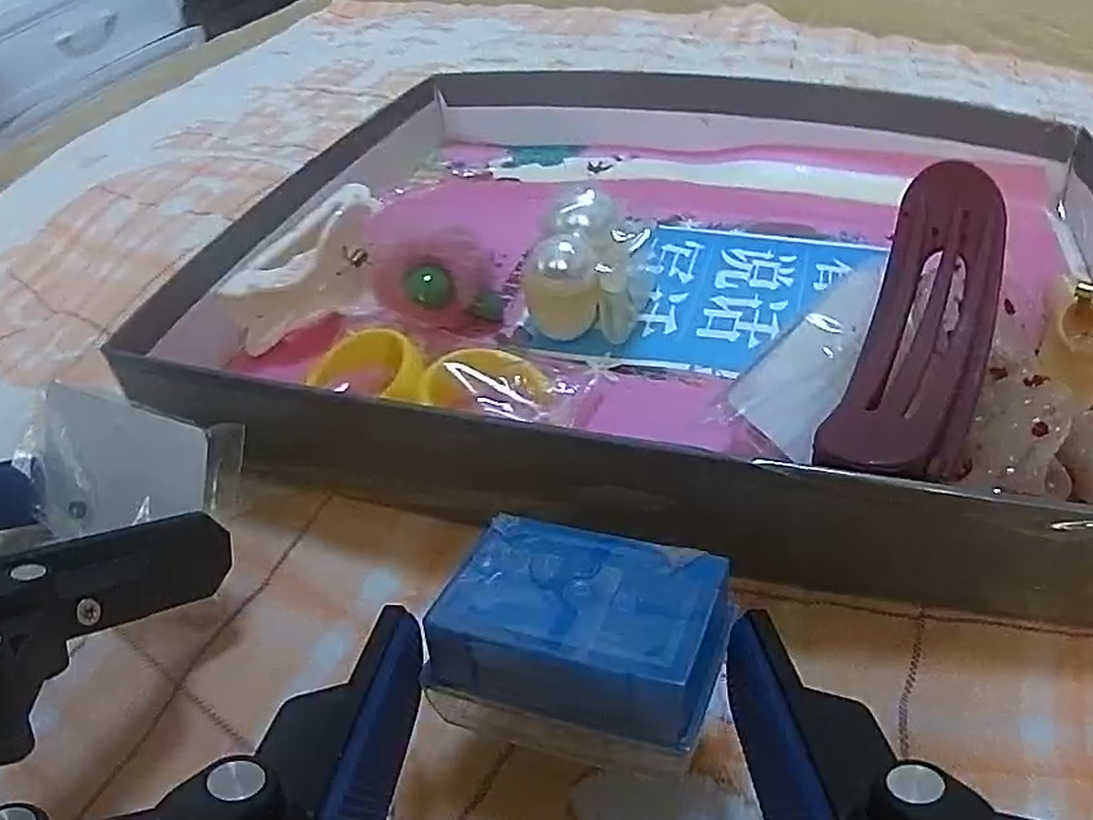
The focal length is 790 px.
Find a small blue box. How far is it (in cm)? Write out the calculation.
Location: (570, 624)
Edges: (554, 719), (600, 534)
Span in pixels = √((600 - 554)² + (719 - 534)²) = 191 px
Actual span ≈ 2.9 cm
Distance from the camera = focal length · actual span / span in pixels = 790 · 2.9 / 191 = 12.0 cm
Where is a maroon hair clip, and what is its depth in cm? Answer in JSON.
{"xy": [906, 410], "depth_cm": 16.4}
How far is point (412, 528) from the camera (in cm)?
19.1
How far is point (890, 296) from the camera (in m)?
0.194
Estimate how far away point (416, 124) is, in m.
0.343
